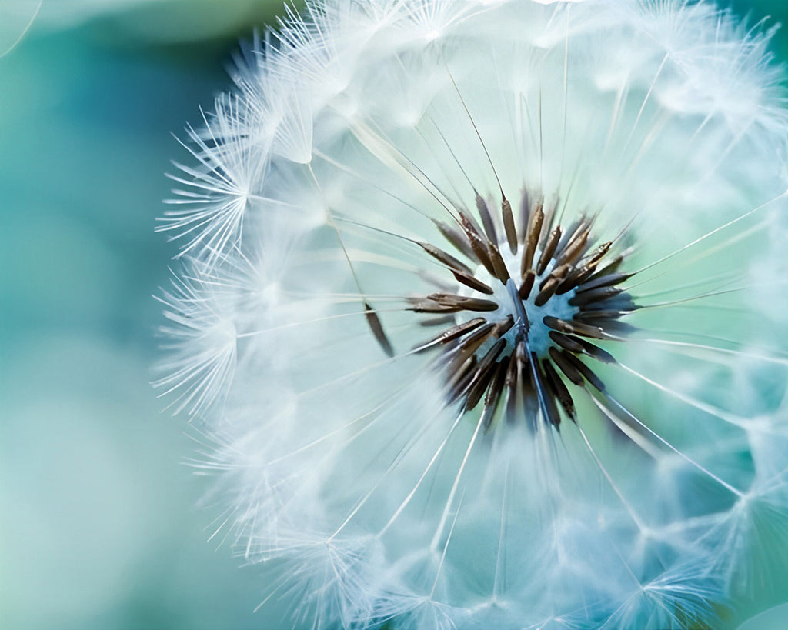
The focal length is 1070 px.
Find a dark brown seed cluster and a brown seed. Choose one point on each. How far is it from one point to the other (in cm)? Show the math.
Dark brown seed cluster: pixel (505, 338), depth ≈ 6.0 cm
Brown seed: pixel (573, 328), depth ≈ 5.9 cm
Gap across the image ≈ 0.4 cm
Depth gap = 6.0 - 5.9 = 0.1 cm
Distance = √(gap across the image² + depth gap²) = √(0.4² + 0.1²) = 0.4 cm
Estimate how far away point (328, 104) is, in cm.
6.2
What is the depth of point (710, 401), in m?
0.06
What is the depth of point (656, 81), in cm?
6.1
